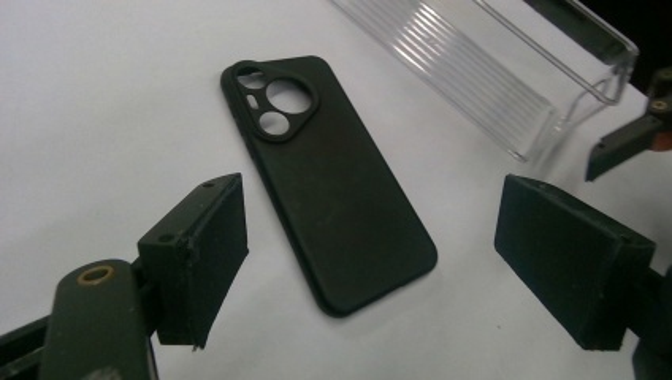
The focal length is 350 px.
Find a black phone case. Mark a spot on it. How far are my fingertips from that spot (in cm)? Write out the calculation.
Where the fingertips would meet: at (366, 196), depth ~ 11.2 cm
Black phone case: at (365, 249), depth ~ 18.6 cm
Forward = object depth - fingertip depth = 18.6 - 11.2 = 7.4 cm
Right of the fingertips ~ 0.6 cm
Down from the fingertips ~ 3.0 cm
Total distance = sqrt(forward**2 + right**2 + down**2) = sqrt(7.4**2 + 0.6**2 + 3.0**2) = 8.0 cm
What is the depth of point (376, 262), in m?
0.185
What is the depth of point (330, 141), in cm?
21.1
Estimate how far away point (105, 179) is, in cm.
17.1
